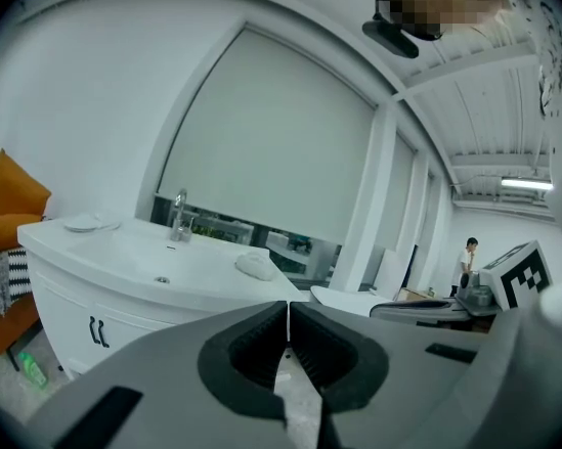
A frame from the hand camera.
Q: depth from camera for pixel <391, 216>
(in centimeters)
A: 165.0 centimeters
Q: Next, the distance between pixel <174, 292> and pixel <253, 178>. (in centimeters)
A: 84.5 centimeters
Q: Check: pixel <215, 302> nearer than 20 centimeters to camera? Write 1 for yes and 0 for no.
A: 0
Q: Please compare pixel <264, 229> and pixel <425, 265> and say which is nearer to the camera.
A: pixel <264, 229>
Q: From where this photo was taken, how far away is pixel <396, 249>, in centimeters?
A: 179.5 centimeters
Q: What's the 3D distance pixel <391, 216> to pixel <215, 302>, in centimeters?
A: 202.5 centimeters
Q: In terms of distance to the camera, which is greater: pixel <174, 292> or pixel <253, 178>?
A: pixel <253, 178>
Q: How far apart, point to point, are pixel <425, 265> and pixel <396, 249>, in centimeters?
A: 92.6 centimeters
